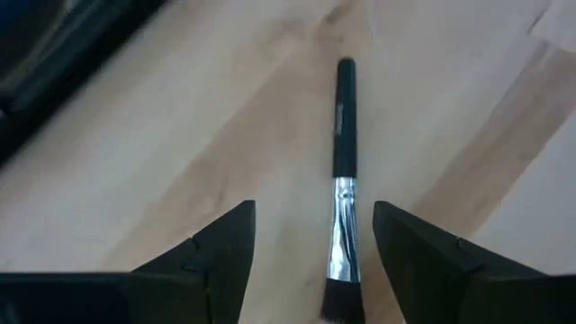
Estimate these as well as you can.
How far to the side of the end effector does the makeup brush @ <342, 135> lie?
1.7 cm to the right
